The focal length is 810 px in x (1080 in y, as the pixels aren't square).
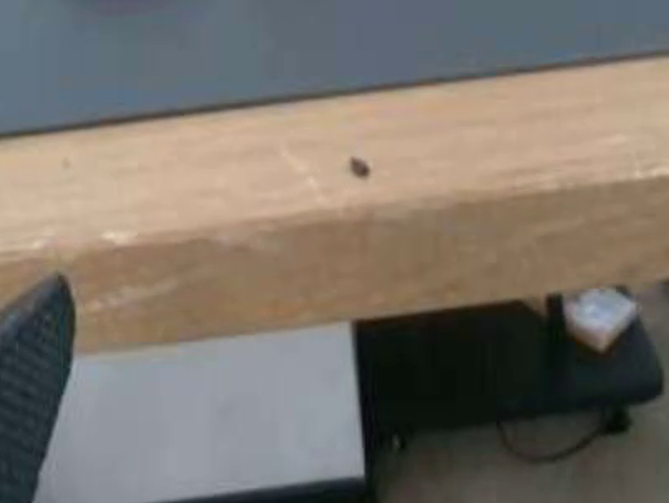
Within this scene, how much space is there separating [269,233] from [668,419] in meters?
1.176

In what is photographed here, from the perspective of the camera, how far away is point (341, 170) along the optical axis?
18.0 centimetres

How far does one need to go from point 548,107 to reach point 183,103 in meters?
0.093

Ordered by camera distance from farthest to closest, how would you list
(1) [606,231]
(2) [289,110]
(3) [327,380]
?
1. (3) [327,380]
2. (2) [289,110]
3. (1) [606,231]

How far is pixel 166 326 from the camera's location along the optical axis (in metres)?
0.179

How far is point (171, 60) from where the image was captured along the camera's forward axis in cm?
23.4

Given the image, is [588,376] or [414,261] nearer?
[414,261]

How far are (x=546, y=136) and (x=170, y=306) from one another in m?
0.088

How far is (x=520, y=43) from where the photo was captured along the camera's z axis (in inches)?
8.39

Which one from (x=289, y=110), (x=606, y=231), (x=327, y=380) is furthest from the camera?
(x=327, y=380)

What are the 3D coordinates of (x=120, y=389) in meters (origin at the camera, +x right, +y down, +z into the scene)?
(-0.279, 0.134, 1.057)

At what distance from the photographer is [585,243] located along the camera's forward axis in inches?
6.75

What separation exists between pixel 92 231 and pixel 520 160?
93mm

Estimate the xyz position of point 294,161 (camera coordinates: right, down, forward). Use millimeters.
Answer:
(-9, -15, 187)

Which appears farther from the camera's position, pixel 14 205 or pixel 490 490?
pixel 490 490

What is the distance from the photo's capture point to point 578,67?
0.663 feet

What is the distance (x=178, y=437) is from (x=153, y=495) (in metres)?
0.089

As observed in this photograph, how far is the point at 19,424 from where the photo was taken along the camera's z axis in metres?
0.104

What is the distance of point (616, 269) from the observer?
173mm

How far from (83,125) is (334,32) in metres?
0.073

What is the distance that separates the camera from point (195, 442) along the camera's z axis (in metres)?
1.096

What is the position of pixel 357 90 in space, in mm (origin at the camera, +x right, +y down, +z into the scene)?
(6, -31, 207)
